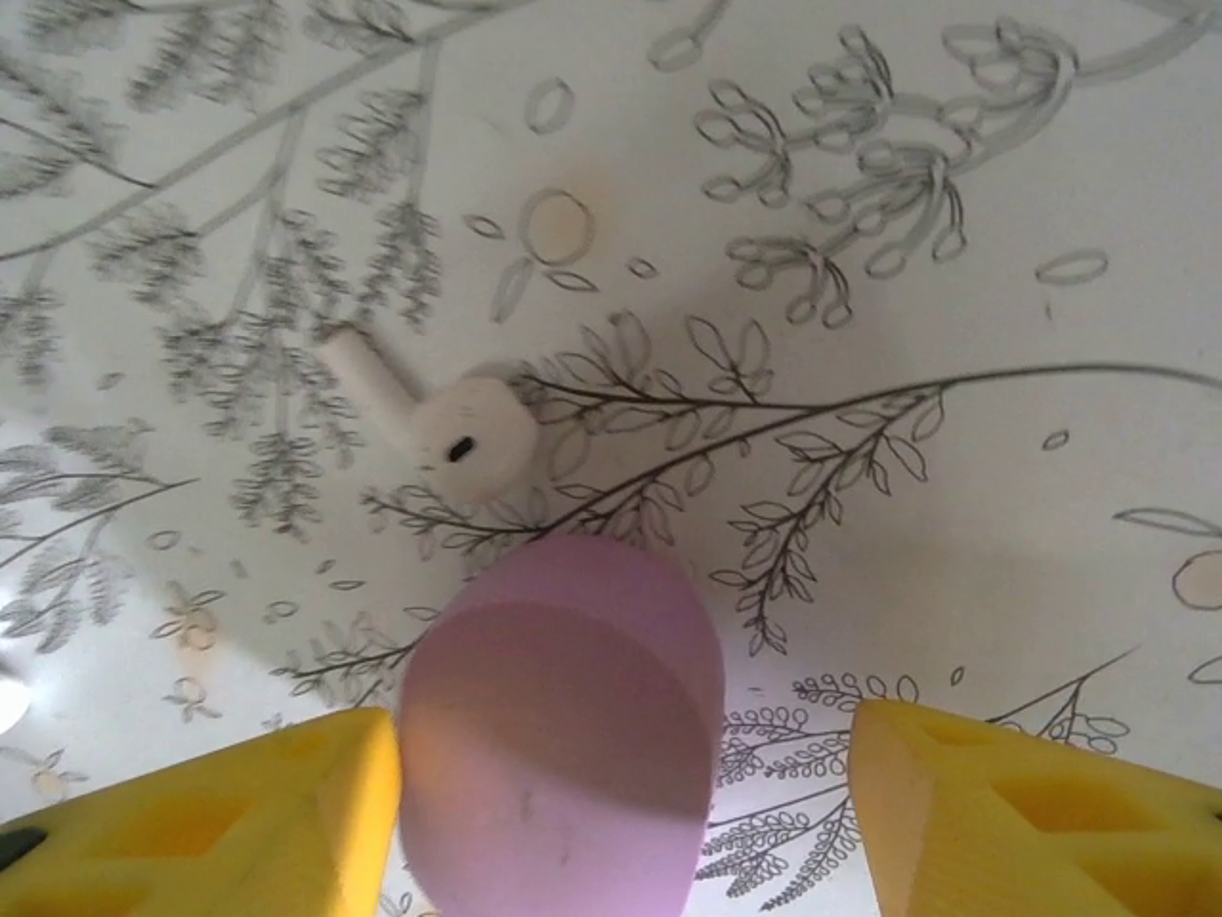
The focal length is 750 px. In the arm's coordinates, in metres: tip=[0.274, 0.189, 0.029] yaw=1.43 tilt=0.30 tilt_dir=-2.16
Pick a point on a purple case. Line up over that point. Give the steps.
Purple case: at (564, 736)
Spot straight below the gripper: (626, 742)
Offset right in the picture ~ -0.005 m
Offset up in the picture ~ 0.005 m
Picture right, in the arm's axes = (cos(yaw), sin(yaw)) = (cos(1.43), sin(1.43)) = (0.140, 0.990)
Picture up, in the arm's axes = (-sin(yaw), cos(yaw)) = (-0.990, 0.140)
Move = offset right * picture right + offset up * picture up = -0.005 * (0.140, 0.990) + 0.005 * (-0.990, 0.140) = (-0.006, -0.004) m
New position = tip + move = (0.274, 0.189) + (-0.006, -0.004) = (0.268, 0.185) m
Distance to move = sqrt((-0.006)**2 + (-0.004)**2) = 0.007 m
Lined up to begin with (within 0.02 m)? 0.007 < 0.02, so yes
